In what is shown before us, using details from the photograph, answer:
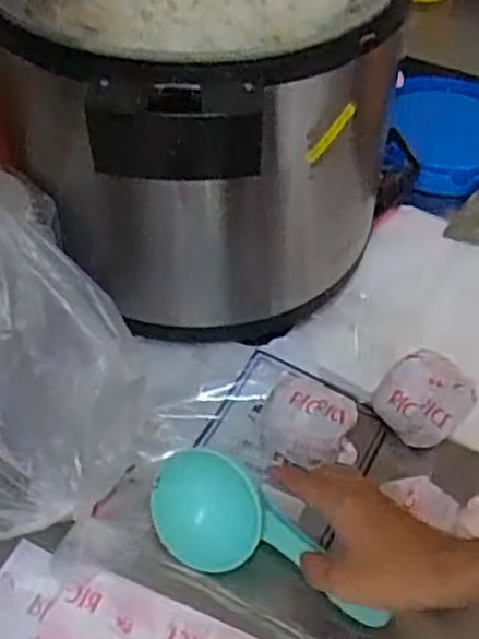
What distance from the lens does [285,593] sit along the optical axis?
593 millimetres

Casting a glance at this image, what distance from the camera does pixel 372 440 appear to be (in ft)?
2.309

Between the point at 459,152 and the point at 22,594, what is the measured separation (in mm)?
691

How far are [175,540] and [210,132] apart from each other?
0.318m

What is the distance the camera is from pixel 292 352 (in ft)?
2.413

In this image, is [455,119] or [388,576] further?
[455,119]

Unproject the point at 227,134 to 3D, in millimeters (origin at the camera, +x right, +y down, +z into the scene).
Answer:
(-8, -125, 514)

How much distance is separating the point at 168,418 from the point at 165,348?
76mm

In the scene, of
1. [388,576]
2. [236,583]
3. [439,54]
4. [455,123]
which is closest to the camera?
[388,576]

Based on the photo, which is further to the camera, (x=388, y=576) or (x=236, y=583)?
(x=236, y=583)

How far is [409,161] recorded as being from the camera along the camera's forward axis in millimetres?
890

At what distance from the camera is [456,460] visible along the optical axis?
0.679m

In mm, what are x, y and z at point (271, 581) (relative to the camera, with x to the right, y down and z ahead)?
(25, 208, 599)

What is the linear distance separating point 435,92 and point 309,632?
2.361 ft

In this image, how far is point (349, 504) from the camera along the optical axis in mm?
509

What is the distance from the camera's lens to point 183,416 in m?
0.699

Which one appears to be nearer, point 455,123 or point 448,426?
point 448,426

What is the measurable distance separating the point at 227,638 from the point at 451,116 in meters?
0.696

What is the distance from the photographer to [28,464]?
1.665 feet

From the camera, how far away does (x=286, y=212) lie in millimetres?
737

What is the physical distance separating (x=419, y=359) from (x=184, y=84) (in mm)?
327

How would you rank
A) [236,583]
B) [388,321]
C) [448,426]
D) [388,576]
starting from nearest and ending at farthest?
[388,576], [236,583], [448,426], [388,321]

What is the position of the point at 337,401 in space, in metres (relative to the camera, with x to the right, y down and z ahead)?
(0.086, 0.072, 0.660)
